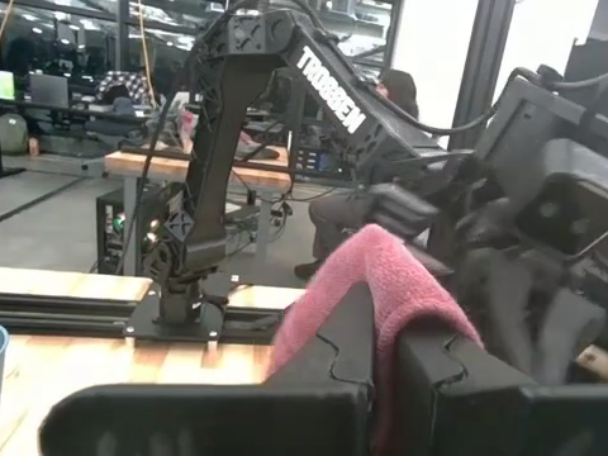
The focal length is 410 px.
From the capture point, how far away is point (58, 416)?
37 mm

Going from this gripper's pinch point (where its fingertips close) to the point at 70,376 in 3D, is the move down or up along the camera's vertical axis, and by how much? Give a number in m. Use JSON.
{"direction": "down", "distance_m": 0.154}

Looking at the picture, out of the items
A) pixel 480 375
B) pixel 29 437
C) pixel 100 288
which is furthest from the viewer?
pixel 100 288

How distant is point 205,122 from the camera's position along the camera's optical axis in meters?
0.474

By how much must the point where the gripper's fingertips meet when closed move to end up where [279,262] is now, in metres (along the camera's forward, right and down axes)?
(2.453, -0.165, 0.195)

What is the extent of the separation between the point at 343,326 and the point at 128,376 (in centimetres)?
50.7

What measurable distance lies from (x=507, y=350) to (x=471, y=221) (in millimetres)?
89

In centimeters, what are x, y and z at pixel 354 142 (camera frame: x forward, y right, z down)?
(33.1, 4.1, -6.9)

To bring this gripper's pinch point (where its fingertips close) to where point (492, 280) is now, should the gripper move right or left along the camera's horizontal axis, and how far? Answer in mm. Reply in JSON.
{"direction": "right", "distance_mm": 79}

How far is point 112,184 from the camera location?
4296 mm

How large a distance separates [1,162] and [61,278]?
14.093 feet

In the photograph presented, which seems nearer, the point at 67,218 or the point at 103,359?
the point at 103,359

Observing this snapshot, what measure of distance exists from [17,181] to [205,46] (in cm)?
438.0

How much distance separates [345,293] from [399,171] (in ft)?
0.686

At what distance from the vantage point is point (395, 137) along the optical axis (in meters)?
0.303

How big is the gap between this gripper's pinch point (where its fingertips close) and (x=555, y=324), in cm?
14.6

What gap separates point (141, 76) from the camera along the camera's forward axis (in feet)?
13.619

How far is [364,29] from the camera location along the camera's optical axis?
4020 mm

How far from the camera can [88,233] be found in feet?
9.951

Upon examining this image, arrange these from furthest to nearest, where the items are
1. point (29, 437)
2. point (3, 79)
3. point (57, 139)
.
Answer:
point (57, 139) → point (3, 79) → point (29, 437)

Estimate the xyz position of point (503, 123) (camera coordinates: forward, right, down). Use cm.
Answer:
(24.7, 12.5, -6.6)

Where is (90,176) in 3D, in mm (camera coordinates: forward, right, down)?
(4424, -2195, -531)

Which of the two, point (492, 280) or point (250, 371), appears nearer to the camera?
point (492, 280)

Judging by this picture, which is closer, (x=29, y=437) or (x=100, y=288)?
(x=29, y=437)

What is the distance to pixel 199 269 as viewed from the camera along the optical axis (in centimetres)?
57.0

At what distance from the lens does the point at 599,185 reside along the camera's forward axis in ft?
0.621
